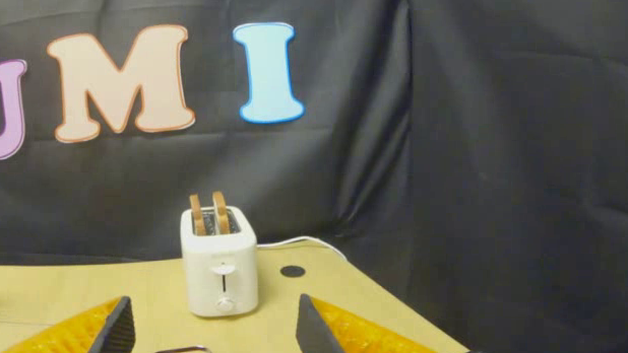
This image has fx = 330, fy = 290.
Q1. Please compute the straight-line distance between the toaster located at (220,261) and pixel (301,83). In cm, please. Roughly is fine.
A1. 58cm

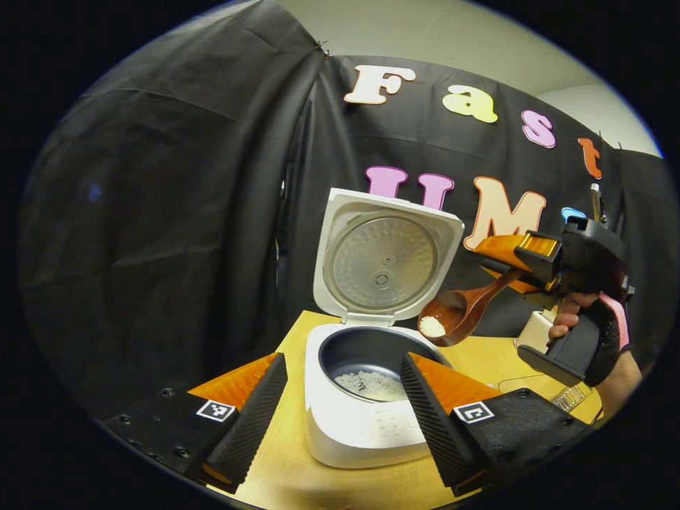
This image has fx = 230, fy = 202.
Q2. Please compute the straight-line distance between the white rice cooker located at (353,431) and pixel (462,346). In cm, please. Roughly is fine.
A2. 61cm

